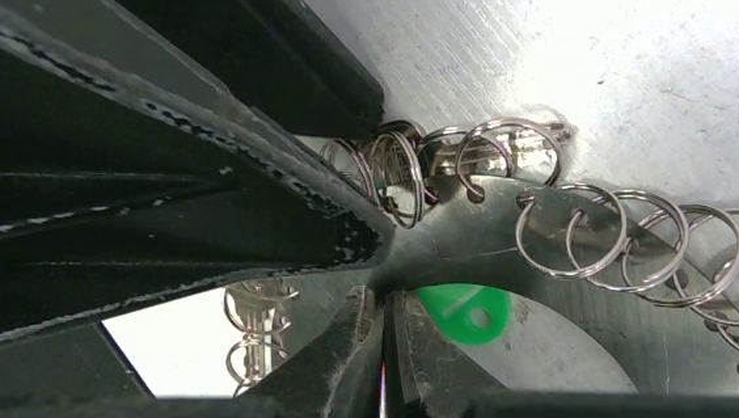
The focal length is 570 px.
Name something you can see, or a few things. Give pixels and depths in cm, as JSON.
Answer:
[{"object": "green tag", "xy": [464, 312], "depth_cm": 13.9}]

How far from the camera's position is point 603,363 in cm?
12.9

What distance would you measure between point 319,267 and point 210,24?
53 millimetres

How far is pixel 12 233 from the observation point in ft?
0.278

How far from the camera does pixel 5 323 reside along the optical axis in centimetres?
9.6

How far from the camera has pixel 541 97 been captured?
121mm

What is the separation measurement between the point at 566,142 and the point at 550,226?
0.019m

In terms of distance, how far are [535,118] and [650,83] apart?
0.024 metres

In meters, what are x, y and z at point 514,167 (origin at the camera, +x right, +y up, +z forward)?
(0.033, 0.009, 0.128)

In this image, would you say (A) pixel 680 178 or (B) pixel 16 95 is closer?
(B) pixel 16 95

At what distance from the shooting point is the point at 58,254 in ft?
0.331

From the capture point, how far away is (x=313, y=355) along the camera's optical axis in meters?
0.096

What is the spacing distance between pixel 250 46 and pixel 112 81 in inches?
2.03

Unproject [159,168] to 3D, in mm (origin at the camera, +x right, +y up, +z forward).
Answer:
(-32, 6, 89)

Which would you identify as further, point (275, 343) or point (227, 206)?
point (275, 343)

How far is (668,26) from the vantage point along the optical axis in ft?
0.347

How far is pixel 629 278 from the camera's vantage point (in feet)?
0.395

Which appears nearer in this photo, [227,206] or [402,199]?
[227,206]
